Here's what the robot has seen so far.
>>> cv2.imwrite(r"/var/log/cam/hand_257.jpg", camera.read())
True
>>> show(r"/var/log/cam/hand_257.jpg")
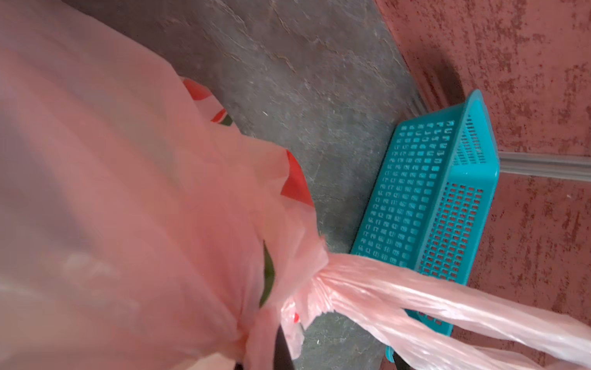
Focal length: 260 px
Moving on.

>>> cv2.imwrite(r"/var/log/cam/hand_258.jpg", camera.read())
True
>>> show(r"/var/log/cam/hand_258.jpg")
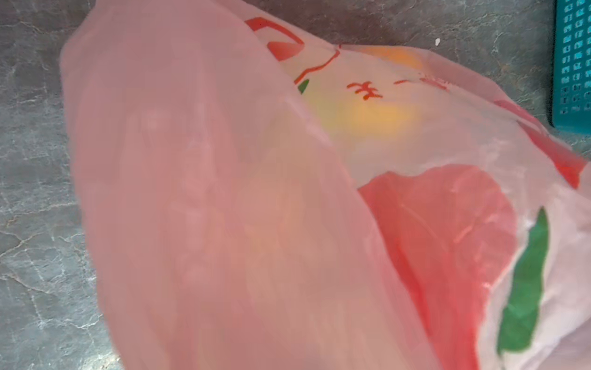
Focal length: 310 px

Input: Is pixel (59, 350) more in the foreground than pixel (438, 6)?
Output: yes
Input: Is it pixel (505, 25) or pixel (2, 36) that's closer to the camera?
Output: pixel (2, 36)
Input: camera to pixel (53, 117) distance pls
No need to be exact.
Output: around 22 centimetres
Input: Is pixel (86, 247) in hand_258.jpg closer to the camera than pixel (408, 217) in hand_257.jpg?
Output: yes
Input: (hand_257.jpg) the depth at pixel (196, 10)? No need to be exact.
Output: around 20 centimetres
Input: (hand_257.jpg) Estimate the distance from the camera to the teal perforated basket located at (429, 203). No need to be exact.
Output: around 36 centimetres
